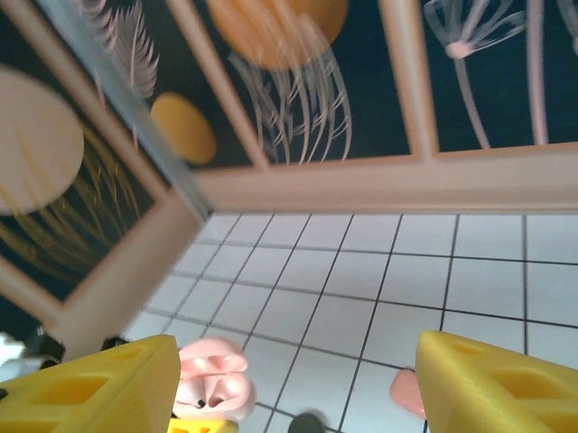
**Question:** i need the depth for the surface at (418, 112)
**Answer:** 566 mm, roughly.

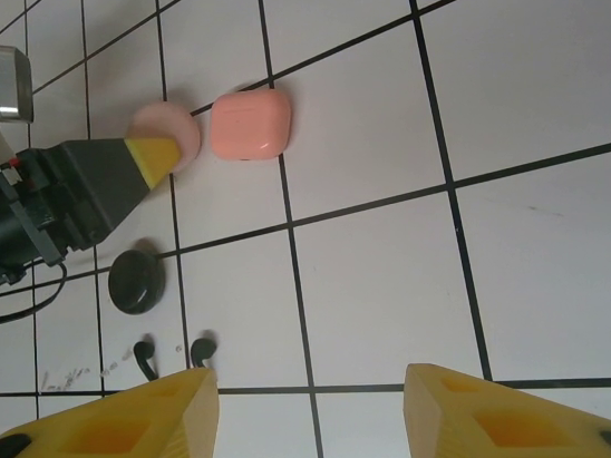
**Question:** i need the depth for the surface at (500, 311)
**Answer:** 213 mm, roughly.

